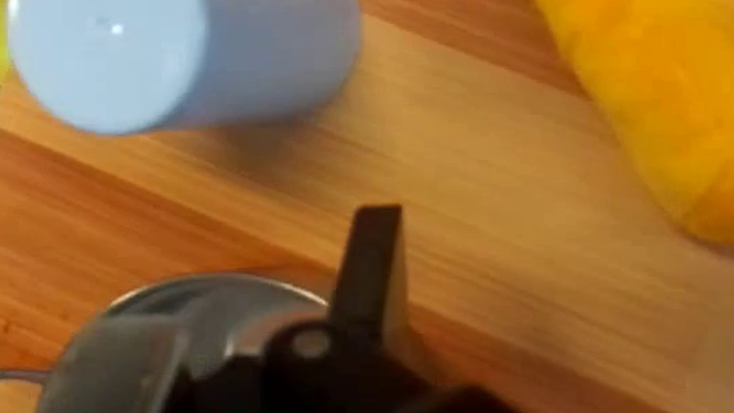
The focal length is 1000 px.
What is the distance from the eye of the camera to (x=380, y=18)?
0.24m

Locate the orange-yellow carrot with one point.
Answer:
(654, 43)

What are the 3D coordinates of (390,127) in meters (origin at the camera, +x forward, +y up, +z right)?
(0.244, 0.019, 0.006)

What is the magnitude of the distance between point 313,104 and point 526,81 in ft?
0.17

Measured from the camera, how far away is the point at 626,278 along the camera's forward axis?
0.751 feet

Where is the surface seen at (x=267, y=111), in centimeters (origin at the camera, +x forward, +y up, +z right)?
(22.4, 2.1, -2.1)

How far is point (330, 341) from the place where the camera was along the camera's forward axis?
0.12m

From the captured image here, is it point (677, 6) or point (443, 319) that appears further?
point (443, 319)

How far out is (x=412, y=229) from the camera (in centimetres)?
24.5

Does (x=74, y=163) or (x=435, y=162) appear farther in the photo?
(x=74, y=163)

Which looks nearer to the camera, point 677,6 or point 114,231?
point 677,6

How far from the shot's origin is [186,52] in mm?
180

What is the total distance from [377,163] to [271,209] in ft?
0.10

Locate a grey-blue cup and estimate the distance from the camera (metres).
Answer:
[182, 22], 0.180 metres

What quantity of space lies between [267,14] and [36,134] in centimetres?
10.5

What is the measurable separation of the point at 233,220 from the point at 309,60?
5.8 cm

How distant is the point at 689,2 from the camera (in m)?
0.18

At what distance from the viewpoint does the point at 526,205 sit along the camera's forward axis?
23.4 cm

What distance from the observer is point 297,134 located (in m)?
0.25
